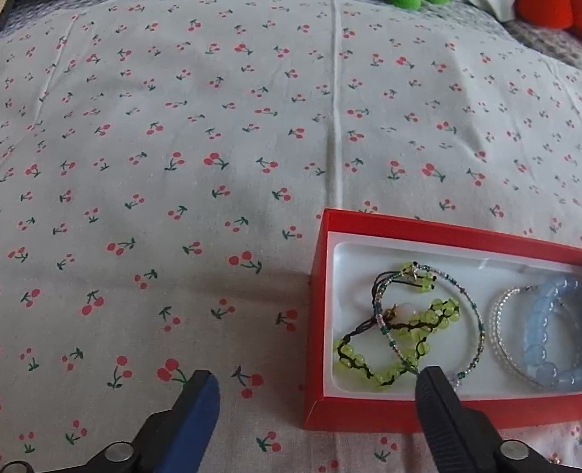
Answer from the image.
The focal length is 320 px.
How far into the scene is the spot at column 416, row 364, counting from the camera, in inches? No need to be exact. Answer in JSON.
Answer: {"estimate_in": 6}
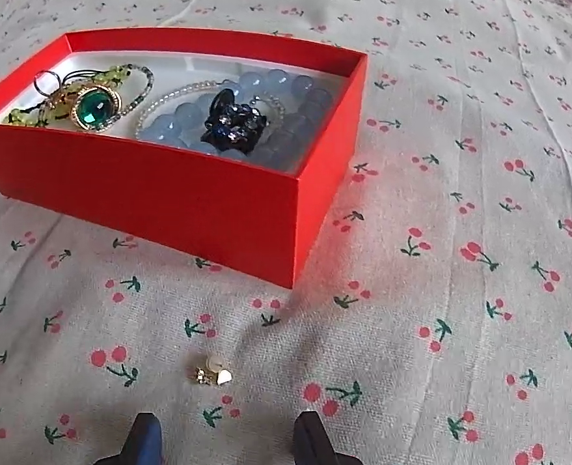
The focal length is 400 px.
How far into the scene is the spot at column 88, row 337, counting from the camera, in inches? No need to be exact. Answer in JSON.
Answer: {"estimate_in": 5}
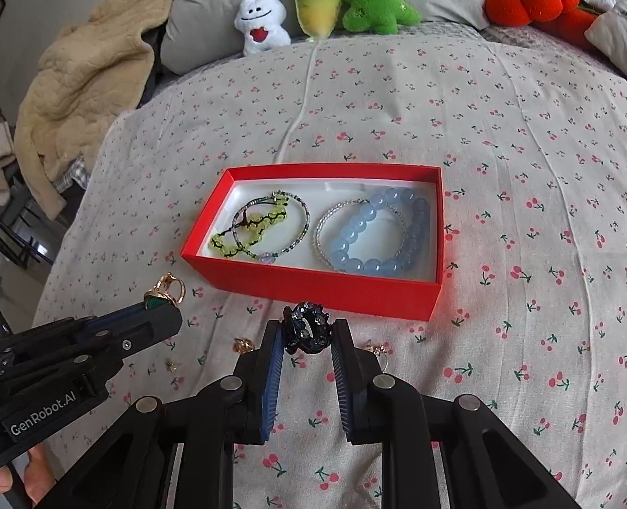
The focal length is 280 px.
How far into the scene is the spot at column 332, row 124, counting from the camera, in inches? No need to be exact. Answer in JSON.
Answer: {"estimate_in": 12}
